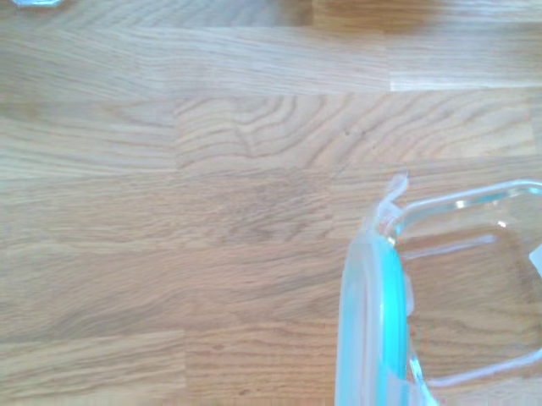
Looking through the camera, pixel (517,288) is about 13.4 inches away.
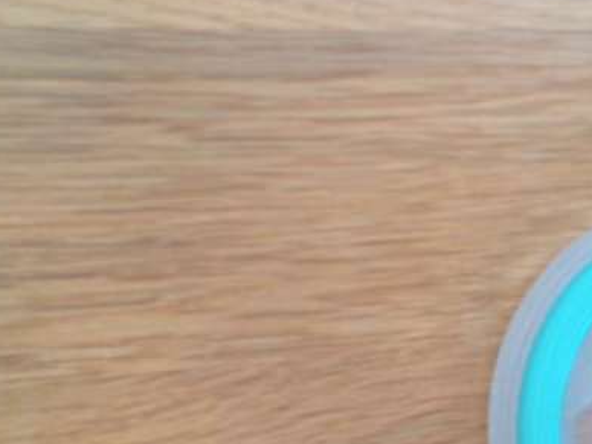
Looking through the camera, pixel (241,328) is about 5.5 inches away.
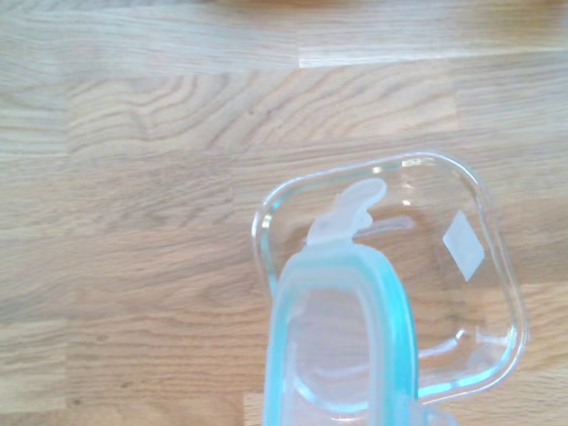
Looking through the camera, pixel (179,7) is about 15.7 inches away.
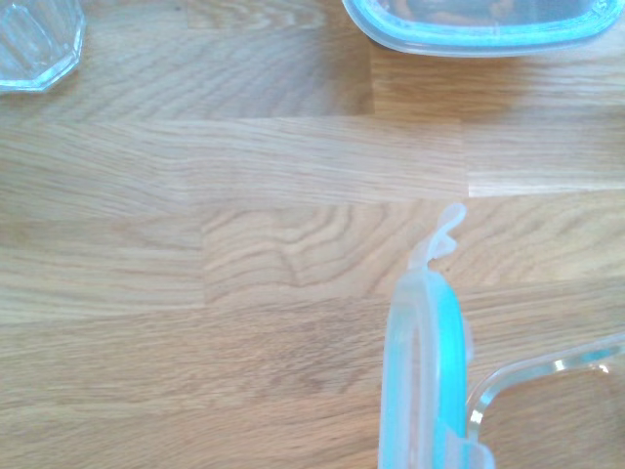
Looking through the camera, the food container at (547,392) is about 12.8 inches away.
